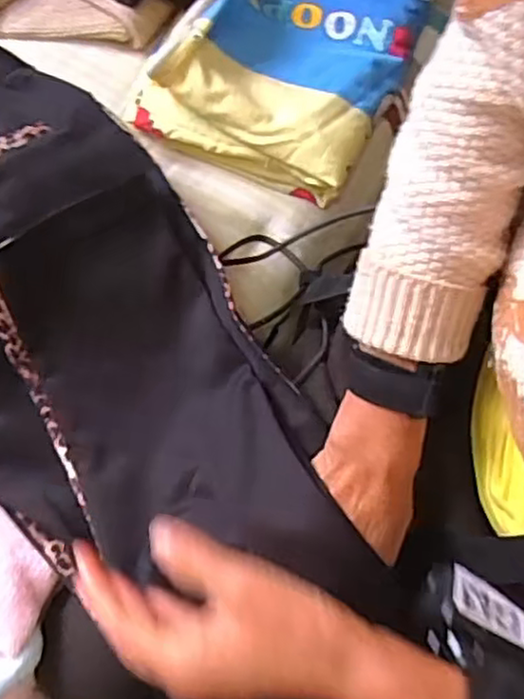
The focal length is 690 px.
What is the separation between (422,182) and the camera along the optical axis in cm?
37.1

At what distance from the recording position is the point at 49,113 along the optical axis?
497 millimetres

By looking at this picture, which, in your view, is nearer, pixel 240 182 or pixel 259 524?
pixel 259 524

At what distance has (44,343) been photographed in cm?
47.9

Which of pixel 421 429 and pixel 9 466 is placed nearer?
pixel 421 429

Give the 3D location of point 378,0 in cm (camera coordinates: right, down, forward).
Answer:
(9.2, -29.0, 57.9)

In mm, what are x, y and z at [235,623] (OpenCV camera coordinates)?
(-14, 122, 310)

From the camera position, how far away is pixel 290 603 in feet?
1.025

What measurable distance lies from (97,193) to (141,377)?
0.134 metres

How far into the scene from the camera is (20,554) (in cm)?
44.9

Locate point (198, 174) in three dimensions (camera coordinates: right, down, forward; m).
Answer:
(-0.056, -0.146, 0.564)

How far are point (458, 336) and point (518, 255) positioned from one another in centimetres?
5.2

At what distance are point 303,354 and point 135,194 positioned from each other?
0.549 ft

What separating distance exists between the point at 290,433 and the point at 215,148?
0.236 meters

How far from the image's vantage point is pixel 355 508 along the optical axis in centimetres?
42.0

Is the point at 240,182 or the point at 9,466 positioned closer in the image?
the point at 9,466

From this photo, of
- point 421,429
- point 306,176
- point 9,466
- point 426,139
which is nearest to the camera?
point 426,139

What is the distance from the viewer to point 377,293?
1.300 ft

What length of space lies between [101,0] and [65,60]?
0.058 meters

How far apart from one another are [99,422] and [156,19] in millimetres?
345

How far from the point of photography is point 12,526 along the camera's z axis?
0.458 metres

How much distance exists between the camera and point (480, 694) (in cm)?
30.3

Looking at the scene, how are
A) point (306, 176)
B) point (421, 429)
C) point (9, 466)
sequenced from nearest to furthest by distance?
point (421, 429) < point (9, 466) < point (306, 176)
